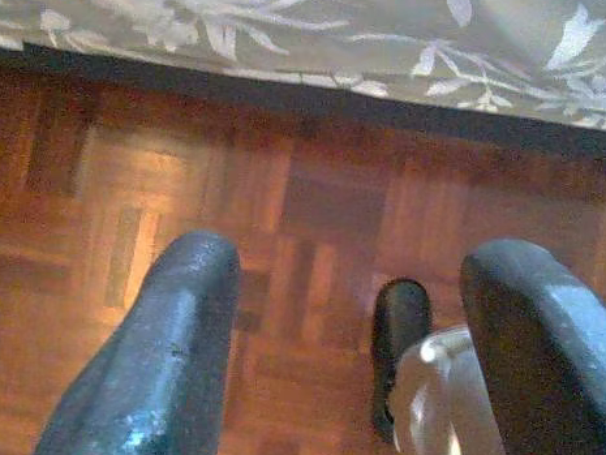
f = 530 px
the parquet floor at pixel (x=52, y=247) distance from viewpoint (mm) ... 656
the spot at pixel (x=422, y=193) range from camera (mm) ... 667
real distance the parquet floor at pixel (x=52, y=247) to the spot at pixel (x=42, y=138) (mm) ... 134
the spot at pixel (x=271, y=154) depth value (mm) ... 659
the spot at pixel (x=387, y=187) camera range (mm) ... 665
depth of the spot at pixel (x=42, y=138) (mm) ... 653
